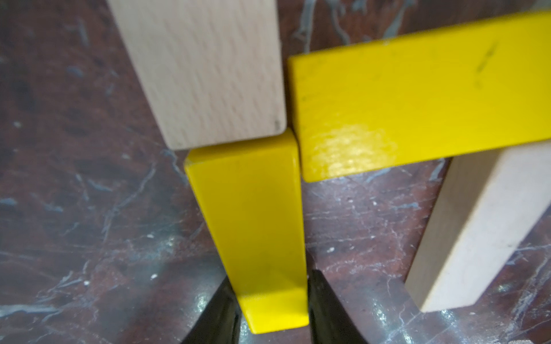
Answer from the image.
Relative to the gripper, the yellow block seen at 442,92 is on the right.
